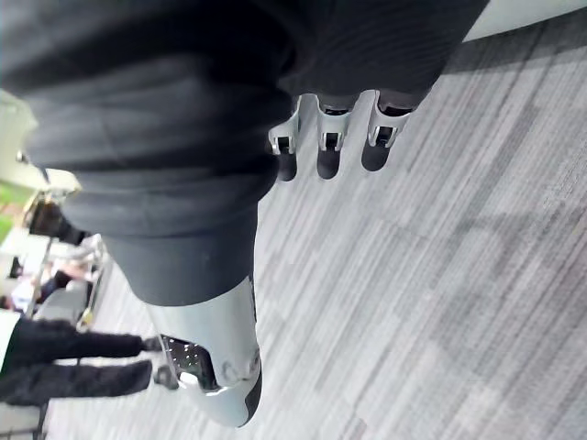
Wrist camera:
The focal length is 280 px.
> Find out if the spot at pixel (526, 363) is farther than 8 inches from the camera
Yep.
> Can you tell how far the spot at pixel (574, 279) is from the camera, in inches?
17.6 inches.
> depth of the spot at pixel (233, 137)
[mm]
48 millimeters.
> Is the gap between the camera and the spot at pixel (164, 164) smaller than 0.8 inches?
Nope.
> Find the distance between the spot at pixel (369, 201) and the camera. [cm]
82.7 centimeters.
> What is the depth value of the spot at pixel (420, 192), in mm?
703 millimeters.
